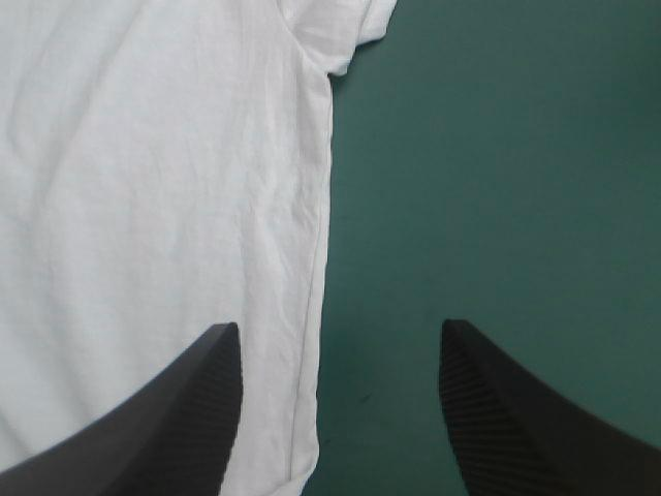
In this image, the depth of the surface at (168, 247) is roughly 30.6 cm.
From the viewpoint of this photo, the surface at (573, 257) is 31.9 cm away.
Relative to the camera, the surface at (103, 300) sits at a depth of 29.3 cm.
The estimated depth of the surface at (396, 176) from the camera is 32.2 cm.
